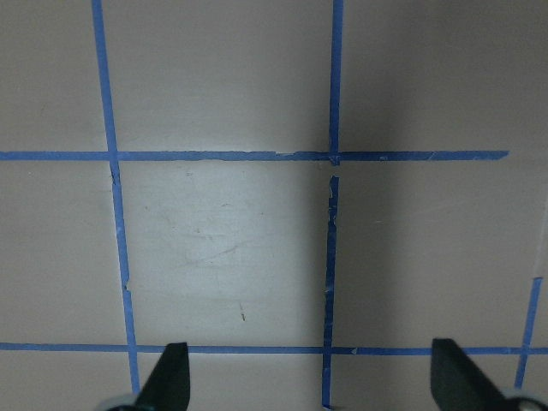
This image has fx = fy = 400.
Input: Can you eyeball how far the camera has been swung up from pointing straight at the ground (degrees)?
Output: 15
